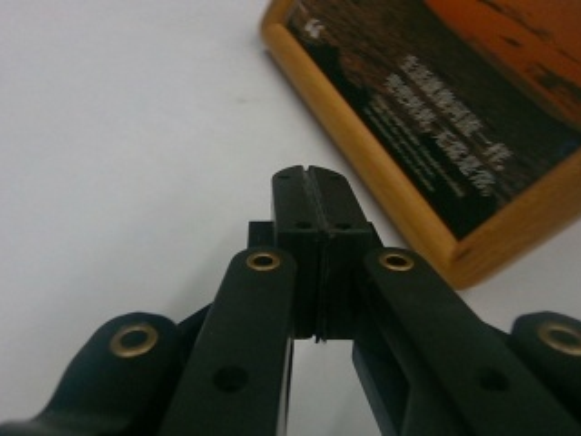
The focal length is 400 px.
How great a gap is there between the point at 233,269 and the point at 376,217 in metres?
0.108

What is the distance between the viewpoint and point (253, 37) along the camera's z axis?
0.774 ft

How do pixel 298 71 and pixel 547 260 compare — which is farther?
pixel 298 71

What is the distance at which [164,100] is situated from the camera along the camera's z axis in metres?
0.192

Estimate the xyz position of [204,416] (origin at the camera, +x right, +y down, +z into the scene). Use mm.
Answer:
(-10, 23, 46)

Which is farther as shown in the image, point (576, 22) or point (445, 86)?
point (445, 86)

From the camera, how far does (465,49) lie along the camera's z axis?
0.476 ft

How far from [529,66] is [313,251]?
0.344 feet

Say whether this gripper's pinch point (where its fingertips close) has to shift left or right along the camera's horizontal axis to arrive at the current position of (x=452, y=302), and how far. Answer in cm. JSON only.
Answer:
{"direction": "right", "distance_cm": 2.5}

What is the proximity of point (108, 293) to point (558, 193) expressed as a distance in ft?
0.489

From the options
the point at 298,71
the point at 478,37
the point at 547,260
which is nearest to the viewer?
the point at 478,37

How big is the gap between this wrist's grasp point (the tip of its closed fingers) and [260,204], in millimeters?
59

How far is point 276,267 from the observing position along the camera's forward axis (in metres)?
0.075

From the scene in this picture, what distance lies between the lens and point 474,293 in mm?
155

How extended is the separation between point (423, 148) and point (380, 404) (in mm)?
111

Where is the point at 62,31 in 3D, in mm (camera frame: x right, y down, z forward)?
(-126, -103, 212)

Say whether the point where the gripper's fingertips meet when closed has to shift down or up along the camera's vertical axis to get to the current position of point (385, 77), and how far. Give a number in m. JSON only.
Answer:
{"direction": "up", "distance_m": 0.055}

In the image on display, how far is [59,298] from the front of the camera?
0.129 meters

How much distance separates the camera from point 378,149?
16.8 centimetres

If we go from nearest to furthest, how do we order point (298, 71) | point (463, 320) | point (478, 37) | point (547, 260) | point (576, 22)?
1. point (463, 320)
2. point (576, 22)
3. point (478, 37)
4. point (547, 260)
5. point (298, 71)

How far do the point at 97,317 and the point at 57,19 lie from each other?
18.5cm

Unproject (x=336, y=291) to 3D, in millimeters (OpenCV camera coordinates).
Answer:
(10, 16, 85)

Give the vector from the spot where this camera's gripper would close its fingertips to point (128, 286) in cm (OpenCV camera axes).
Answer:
(-5.8, 2.8, 2.7)

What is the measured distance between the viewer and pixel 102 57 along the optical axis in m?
0.205

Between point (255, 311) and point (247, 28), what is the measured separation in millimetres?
222

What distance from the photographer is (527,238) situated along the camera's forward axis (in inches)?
5.21

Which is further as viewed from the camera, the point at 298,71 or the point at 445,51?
the point at 298,71
